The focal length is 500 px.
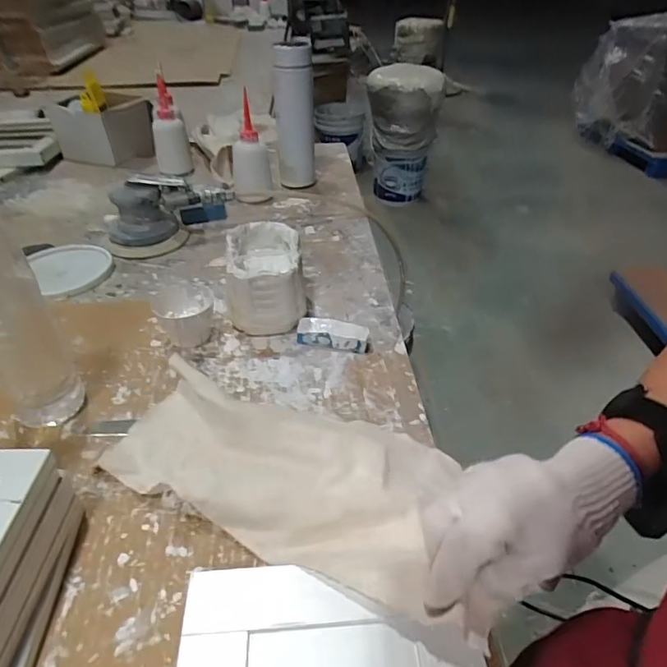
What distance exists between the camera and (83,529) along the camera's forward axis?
1.226 ft

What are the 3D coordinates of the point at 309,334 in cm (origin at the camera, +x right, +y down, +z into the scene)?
(-2.6, 0.1, 53.5)

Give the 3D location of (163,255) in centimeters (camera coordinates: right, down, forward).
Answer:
(-24.4, -11.1, 71.8)

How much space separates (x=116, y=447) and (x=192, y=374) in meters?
0.088

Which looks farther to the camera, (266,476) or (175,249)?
(175,249)

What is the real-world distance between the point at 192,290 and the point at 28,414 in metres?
0.256

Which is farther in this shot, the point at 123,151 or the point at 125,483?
the point at 123,151

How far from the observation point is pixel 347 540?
1.196 ft

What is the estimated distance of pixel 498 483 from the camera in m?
0.303

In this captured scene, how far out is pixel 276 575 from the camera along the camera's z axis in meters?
0.333

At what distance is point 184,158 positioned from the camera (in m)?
0.989

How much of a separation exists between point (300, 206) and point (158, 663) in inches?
27.33

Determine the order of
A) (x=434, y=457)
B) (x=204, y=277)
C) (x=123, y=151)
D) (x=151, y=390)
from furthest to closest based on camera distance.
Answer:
1. (x=123, y=151)
2. (x=204, y=277)
3. (x=151, y=390)
4. (x=434, y=457)

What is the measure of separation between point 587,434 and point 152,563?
0.312 meters

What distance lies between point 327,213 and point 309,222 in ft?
0.133

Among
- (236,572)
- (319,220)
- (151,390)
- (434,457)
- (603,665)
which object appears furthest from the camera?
(319,220)

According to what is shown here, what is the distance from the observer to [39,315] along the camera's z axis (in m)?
0.418

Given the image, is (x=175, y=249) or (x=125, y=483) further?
(x=175, y=249)

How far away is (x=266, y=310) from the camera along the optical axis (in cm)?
52.8

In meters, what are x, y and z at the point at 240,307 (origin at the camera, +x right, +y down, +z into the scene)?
(-0.098, -0.027, 0.527)

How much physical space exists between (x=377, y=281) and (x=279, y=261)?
0.146 metres

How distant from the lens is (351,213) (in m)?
0.825

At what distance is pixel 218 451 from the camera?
0.424 m
